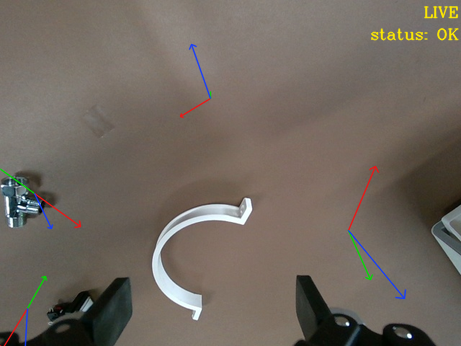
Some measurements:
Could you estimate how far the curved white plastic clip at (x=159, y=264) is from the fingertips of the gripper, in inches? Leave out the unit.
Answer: 9.1
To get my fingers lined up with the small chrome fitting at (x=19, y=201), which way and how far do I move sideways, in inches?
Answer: 9.0 left
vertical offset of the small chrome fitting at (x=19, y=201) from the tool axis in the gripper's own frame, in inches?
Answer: 0.8 up
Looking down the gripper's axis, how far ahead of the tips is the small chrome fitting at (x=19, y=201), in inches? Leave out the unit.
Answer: 5.7
